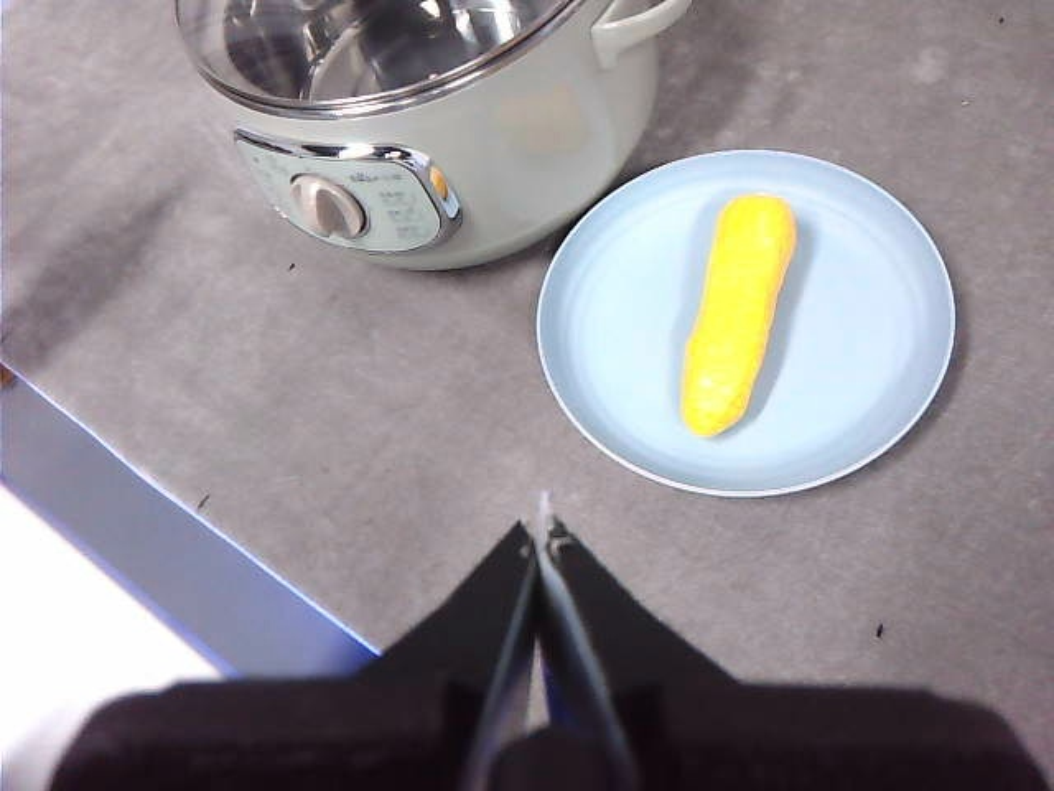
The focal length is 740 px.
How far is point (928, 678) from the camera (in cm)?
30.4
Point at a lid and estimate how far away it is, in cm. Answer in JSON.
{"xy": [293, 56], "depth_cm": 42.9}
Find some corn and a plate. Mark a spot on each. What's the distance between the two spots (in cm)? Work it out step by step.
Corn: pixel (751, 251), depth ≈ 36.4 cm
Plate: pixel (858, 355), depth ≈ 36.4 cm
Gap in the image plane ≈ 7.3 cm
Depth gap = 36.4 − 36.4 = 0.0 cm
Total distance = √(gap in the image plane² + depth gap²) = √(7.3² + 0.0²) = 7.3 cm
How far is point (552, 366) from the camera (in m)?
0.38
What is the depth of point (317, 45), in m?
0.44
